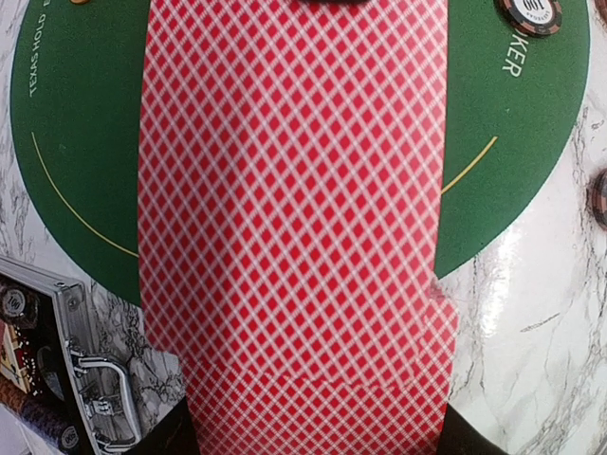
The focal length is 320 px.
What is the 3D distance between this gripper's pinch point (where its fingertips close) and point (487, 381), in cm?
13.4

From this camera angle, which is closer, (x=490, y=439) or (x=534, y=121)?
(x=534, y=121)

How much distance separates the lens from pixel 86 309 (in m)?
0.206

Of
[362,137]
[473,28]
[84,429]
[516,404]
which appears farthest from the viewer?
[84,429]

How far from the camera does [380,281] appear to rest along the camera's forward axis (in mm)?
61

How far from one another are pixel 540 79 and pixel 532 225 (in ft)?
0.269

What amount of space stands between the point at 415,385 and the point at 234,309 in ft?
0.140

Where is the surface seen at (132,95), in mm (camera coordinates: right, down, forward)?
(-115, -90, 173)

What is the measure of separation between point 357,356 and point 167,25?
0.080 m

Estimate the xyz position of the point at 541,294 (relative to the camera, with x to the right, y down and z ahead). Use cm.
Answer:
(13.4, 3.5, 14.9)

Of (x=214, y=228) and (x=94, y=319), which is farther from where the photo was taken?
(x=94, y=319)

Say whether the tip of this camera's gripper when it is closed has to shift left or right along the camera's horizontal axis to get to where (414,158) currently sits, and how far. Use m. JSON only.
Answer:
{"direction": "right", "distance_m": 0.019}

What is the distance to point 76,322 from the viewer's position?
194 millimetres

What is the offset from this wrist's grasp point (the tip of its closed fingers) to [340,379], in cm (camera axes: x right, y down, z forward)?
(0.6, -2.2, -2.9)

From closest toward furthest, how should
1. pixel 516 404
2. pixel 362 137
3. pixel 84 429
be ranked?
pixel 362 137 < pixel 516 404 < pixel 84 429

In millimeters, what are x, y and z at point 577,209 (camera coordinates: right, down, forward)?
(153, -14, 138)

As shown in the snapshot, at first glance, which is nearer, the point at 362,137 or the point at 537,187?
the point at 362,137

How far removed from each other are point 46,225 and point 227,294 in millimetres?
247

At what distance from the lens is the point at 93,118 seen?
0.181 metres

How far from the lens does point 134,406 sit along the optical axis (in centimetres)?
20.9

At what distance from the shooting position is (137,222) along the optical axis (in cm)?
18.5

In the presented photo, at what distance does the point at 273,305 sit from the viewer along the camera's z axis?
0.063 meters

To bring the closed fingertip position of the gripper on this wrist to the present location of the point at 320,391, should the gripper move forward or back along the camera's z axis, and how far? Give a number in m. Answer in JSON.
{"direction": "back", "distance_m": 0.029}

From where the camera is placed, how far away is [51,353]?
0.214m

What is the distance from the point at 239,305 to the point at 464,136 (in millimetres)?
139

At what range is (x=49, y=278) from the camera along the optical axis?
19.8 centimetres

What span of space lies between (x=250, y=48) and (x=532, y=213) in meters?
0.163
